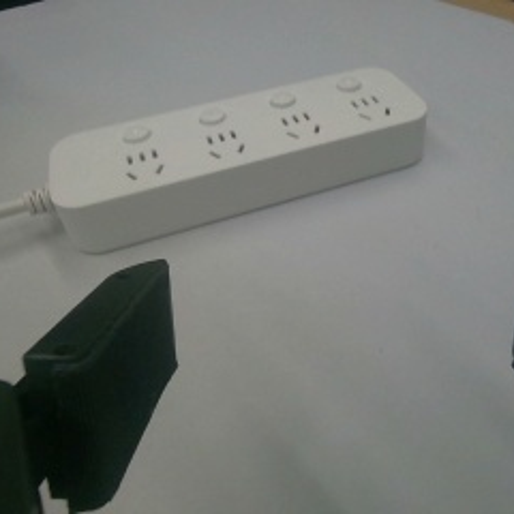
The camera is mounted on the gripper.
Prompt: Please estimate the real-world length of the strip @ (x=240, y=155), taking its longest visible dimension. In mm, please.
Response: 201mm

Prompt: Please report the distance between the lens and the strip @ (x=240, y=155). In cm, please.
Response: 23.5cm

